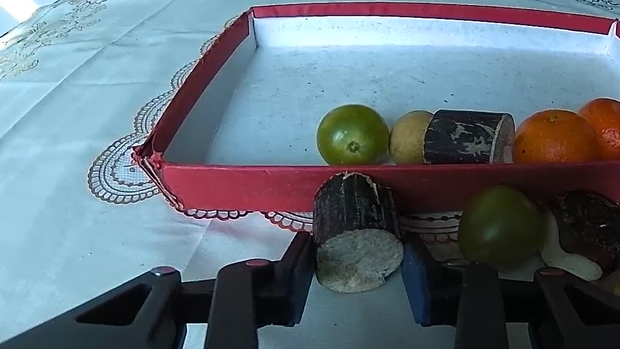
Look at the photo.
Q1. If the robot grabbed at the view's centre and missed the red tray at (448, 179), which way should the next attempt move, left or right?
A1. right

Q2. If the green fruit at (500, 225) were turned to face the dark sugarcane chunk, would it be facing to the left or right in the photo?
A2. left

Q3. Which way would a fan aimed from the green fruit at (500, 225) at the dark sugarcane chunk push the air, right or left as seen by the camera?
A3. left

